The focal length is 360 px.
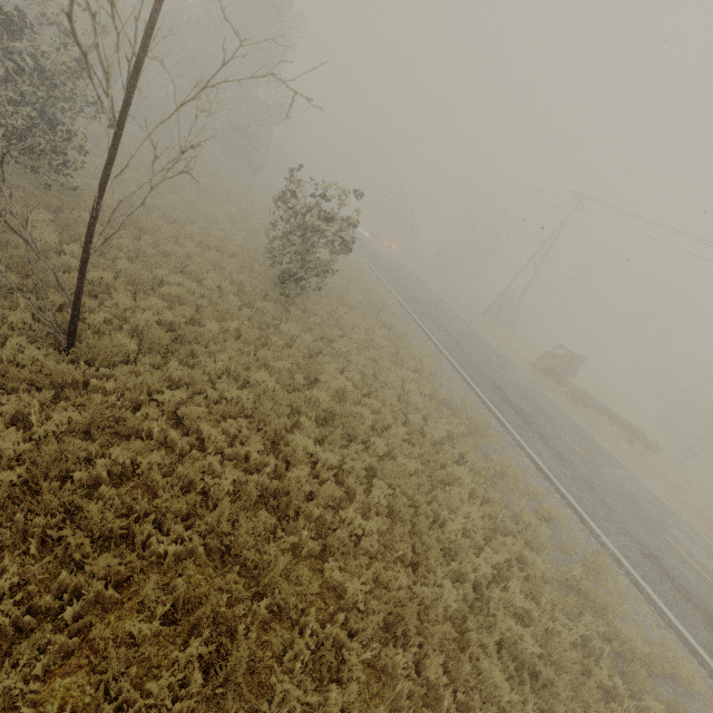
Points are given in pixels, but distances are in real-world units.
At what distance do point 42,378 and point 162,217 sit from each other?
11416 mm

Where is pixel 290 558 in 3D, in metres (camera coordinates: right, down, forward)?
(-1.08, 3.29, 5.80)

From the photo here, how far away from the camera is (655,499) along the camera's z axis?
14.3m

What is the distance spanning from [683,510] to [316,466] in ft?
55.6

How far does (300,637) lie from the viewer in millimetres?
4930

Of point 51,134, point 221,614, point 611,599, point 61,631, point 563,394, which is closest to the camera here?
point 61,631

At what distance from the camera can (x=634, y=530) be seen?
11133 mm

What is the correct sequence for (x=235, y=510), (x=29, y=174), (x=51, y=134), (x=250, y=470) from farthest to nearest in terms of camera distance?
(x=29, y=174)
(x=51, y=134)
(x=250, y=470)
(x=235, y=510)

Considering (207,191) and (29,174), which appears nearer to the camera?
(29,174)

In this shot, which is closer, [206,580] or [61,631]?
[61,631]

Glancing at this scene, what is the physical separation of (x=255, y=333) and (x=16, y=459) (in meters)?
5.89

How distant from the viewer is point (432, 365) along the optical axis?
576 inches

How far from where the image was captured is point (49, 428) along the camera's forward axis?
5.33m

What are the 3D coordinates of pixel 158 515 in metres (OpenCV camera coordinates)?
(-2.89, 2.32, 5.20)

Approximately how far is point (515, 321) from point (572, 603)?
93.3ft

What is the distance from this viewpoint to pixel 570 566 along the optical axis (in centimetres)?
797

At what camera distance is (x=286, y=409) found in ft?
27.1

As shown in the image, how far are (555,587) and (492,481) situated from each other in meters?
2.89

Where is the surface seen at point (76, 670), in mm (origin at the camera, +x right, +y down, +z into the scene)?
(-2940, 3290, 3740)

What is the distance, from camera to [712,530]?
15.0 meters

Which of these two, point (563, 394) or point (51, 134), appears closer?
point (51, 134)

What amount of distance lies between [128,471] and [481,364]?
1675 cm
